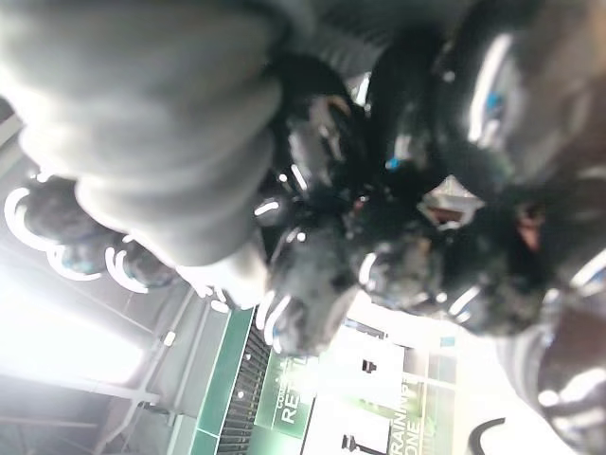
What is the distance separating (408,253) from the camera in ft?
0.24

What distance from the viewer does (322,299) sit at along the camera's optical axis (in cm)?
8.6

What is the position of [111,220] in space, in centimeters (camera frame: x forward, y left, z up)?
(6.4, 3.7, 0.4)

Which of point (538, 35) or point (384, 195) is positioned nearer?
point (538, 35)

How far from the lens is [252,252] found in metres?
0.08

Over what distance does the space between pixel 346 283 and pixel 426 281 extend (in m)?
0.02

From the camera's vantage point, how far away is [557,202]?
65 mm

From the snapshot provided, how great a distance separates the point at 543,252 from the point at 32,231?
0.431ft

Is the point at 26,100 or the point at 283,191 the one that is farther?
the point at 283,191

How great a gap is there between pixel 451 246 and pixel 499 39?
45 millimetres

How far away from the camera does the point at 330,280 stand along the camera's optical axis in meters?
0.08

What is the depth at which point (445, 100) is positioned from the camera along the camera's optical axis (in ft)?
0.23

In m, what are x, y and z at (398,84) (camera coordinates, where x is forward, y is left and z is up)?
(0.077, -0.028, 0.040)

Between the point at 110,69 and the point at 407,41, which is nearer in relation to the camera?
the point at 110,69

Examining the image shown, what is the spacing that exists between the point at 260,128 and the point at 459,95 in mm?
44

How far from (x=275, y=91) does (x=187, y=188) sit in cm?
2.6

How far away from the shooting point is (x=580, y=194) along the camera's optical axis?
0.205ft

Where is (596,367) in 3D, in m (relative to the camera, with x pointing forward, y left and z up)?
(0.069, -0.072, -0.029)

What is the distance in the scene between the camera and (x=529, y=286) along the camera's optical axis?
7.0 centimetres

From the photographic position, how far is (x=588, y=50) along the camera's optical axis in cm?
5.3

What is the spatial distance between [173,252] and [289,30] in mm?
55
